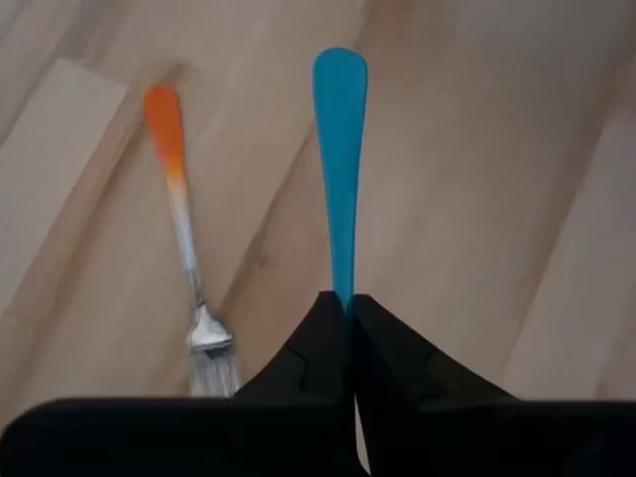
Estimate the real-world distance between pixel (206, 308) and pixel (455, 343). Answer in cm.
Around 12.2cm.
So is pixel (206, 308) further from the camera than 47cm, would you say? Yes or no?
No.
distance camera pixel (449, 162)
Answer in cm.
Around 22.1cm.
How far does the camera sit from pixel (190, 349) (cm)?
Around 20.1cm.
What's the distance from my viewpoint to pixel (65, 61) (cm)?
Around 21.5cm.
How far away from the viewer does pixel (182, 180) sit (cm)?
Around 21.1cm.
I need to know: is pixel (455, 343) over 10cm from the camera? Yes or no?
Yes.
